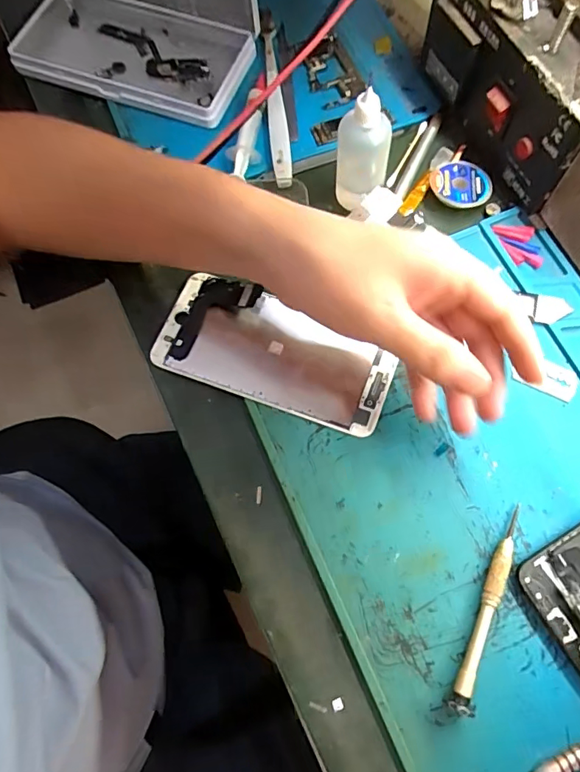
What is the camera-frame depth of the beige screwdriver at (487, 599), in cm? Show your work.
Edges: (514, 509), (457, 715)
Real span parallel to the image plane ≈ 12.0 cm
Span in the image = √((514 - 457)² + (715 - 509)²) = 214 px
Focal length ≈ 470 px
Depth = focal length × real span / span in the image = 470 × 12.0 / 214 = 26.4 cm
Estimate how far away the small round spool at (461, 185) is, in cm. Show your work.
Edges: (429, 185), (492, 185)
Real span parallel to the image plane ≈ 4.7 cm
Span in the image = 492 - 429 = 63 px
Depth = focal length × real span / span in the image = 470 × 4.7 / 63 = 35.1 cm
